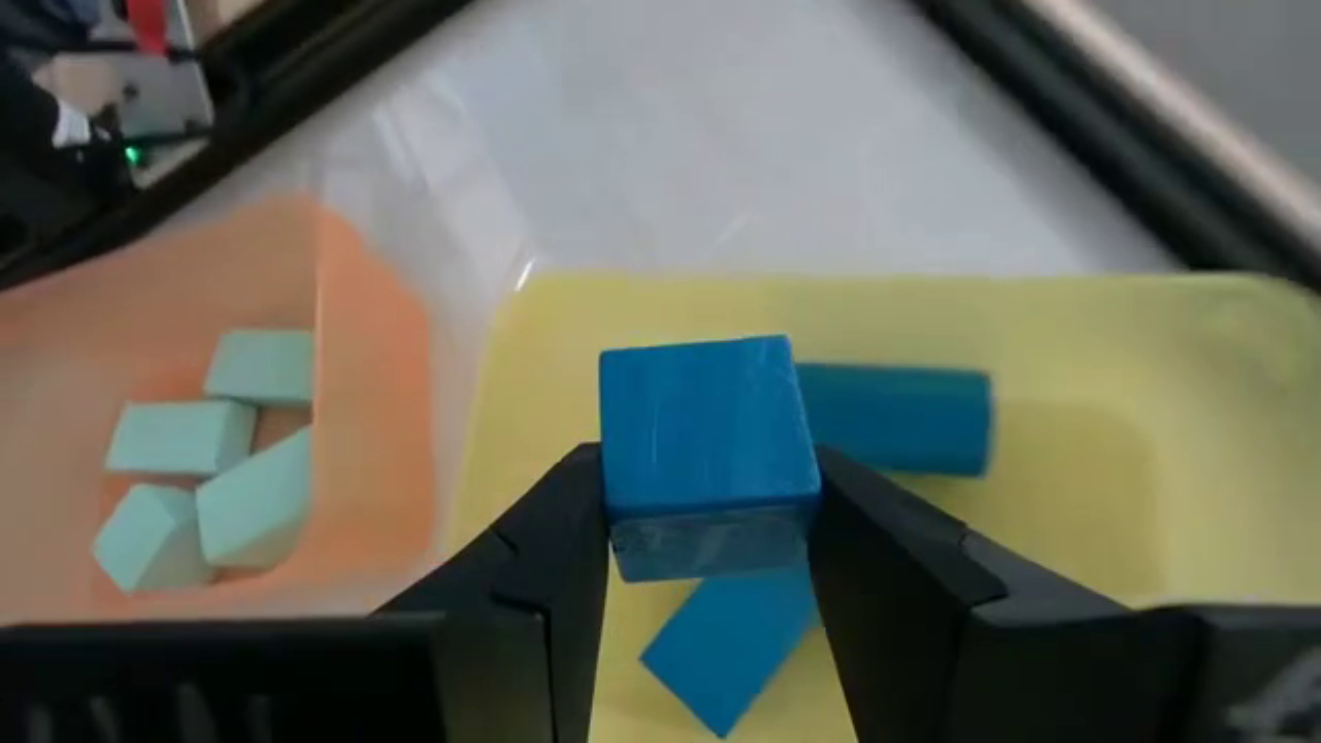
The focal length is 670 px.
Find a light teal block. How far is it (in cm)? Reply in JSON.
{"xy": [176, 436], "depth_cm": 27.6}
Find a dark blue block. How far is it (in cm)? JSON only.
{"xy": [727, 640], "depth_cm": 19.0}
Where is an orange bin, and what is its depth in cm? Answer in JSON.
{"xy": [112, 329], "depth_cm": 27.7}
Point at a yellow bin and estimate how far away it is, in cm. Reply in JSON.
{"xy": [1148, 486], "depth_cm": 18.7}
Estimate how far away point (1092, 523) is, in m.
0.188
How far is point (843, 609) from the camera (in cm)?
8.9
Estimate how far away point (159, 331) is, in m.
0.282
